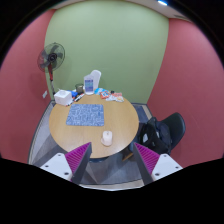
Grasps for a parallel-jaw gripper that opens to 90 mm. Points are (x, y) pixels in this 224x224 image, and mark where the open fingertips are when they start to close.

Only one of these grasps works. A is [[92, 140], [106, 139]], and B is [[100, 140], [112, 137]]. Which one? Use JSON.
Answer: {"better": "B", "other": "finger_hits_object"}

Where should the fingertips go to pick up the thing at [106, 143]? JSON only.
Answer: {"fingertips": [[99, 139], [112, 138]]}

